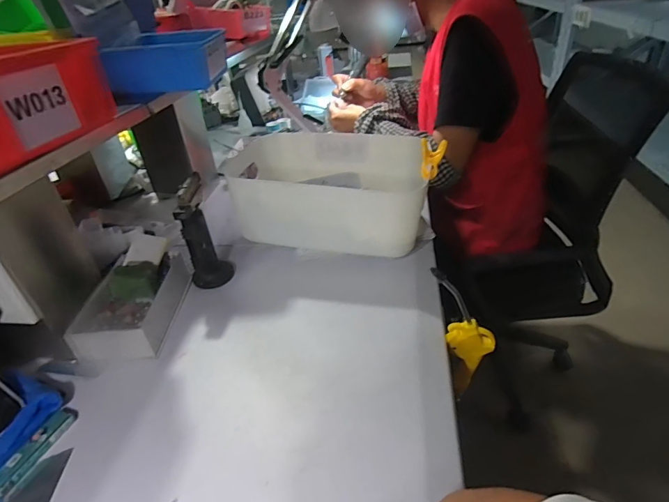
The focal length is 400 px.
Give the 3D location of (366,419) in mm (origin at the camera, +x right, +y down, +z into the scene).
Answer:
(31, 163, 390)

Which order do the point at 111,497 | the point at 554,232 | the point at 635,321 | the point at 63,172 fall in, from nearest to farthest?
the point at 111,497 < the point at 63,172 < the point at 554,232 < the point at 635,321

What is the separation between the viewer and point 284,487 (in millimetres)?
347

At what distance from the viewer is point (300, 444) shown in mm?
376

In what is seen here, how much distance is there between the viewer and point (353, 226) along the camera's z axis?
21.89 inches

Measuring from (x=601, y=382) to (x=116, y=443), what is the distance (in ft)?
4.522

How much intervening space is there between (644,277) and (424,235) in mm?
1242

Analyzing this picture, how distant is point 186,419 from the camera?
15.97 inches

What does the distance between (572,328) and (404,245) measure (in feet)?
3.970

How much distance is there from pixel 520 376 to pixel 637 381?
39.1cm

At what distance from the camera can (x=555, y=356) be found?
1.338m

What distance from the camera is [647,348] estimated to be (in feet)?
4.748

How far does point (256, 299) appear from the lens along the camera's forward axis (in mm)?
553

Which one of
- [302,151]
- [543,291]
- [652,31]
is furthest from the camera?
[652,31]

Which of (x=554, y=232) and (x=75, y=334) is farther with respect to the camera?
(x=554, y=232)

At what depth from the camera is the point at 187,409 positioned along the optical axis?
415 millimetres

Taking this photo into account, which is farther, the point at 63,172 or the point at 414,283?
the point at 63,172

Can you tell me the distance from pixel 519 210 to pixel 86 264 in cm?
88.3

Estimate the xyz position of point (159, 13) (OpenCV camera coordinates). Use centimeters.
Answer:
(-48.5, -65.7, 111.3)

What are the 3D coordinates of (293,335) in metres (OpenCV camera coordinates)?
(-0.050, 0.102, 0.488)

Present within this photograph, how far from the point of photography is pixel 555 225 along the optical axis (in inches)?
47.42

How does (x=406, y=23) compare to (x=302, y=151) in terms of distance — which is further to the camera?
(x=406, y=23)

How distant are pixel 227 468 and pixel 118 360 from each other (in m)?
0.204
